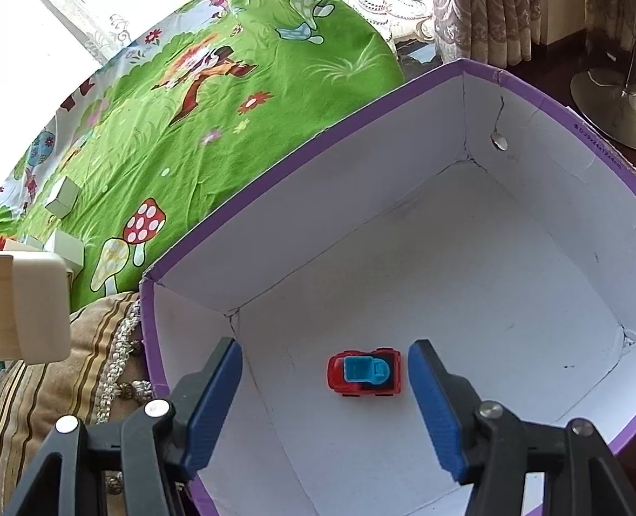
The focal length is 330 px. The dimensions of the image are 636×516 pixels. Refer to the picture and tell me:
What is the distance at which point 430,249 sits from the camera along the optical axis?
27.0cm

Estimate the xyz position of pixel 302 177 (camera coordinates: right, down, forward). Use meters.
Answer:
(-0.011, -0.057, 0.231)

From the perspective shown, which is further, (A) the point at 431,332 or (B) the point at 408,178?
(B) the point at 408,178

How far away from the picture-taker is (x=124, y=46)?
56.0 centimetres

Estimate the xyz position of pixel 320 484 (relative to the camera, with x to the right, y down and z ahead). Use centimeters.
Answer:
(0.1, 18.2, 22.2)

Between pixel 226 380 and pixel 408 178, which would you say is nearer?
pixel 226 380

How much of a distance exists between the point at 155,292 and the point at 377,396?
0.186m

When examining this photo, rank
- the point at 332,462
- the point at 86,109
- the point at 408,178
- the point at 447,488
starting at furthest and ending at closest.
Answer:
the point at 86,109, the point at 408,178, the point at 332,462, the point at 447,488

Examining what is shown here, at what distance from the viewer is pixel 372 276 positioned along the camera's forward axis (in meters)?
0.281

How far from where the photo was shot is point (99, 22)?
0.495 metres

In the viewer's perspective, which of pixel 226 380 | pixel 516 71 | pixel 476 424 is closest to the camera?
pixel 476 424

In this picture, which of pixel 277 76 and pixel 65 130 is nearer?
pixel 277 76

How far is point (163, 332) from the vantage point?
0.716 feet

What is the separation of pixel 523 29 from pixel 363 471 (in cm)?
118.1

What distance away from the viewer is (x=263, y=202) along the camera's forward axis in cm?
23.3

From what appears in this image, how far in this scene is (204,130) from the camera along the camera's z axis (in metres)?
0.296

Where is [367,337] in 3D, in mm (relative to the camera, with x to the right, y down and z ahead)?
(40, 64, 260)

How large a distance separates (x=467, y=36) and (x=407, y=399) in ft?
3.188

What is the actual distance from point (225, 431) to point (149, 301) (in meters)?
0.109

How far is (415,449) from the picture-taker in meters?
0.209

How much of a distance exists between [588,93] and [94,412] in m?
1.391

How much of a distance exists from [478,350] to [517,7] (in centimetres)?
103.4

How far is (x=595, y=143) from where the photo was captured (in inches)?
5.43
